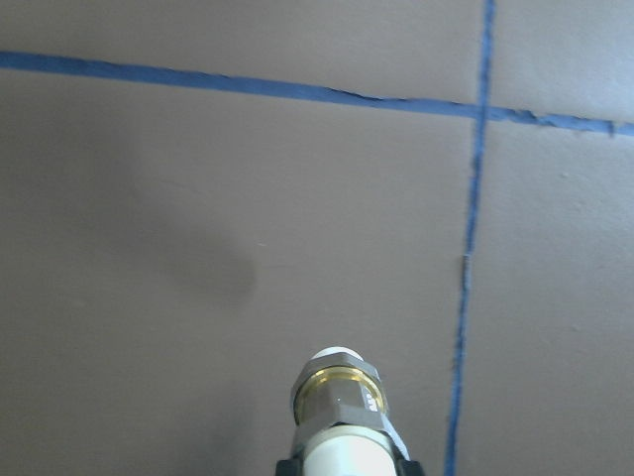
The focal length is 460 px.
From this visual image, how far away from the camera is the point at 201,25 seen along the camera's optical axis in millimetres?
279

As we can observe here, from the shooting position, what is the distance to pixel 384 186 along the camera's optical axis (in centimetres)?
32.1

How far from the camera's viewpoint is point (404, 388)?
13.28 inches

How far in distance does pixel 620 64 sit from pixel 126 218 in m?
0.392

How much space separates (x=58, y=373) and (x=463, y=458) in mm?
293

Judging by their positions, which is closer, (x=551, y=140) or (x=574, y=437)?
(x=551, y=140)

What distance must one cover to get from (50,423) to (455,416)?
0.909 feet

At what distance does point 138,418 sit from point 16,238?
5.11 inches

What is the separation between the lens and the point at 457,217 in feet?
1.111

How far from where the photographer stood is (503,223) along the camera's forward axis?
1.149 ft

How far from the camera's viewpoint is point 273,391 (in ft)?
1.018

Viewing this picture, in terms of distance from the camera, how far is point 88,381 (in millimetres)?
277

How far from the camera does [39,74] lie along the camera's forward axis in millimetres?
257

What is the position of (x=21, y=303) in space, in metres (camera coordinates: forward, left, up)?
(0.264, 0.170, -0.036)

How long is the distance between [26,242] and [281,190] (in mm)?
152

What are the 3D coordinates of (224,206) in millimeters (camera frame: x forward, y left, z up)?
(292, 59, 21)

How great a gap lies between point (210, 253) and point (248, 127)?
0.083 metres

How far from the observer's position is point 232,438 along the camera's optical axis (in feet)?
0.999

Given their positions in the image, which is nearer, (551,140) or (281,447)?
(281,447)

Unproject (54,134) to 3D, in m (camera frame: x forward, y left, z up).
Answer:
(0.262, 0.150, 0.061)

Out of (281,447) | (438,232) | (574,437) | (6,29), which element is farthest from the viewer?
(574,437)

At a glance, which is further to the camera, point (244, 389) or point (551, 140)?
point (551, 140)

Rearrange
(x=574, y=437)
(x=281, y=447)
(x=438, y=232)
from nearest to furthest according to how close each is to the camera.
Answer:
(x=281, y=447), (x=438, y=232), (x=574, y=437)
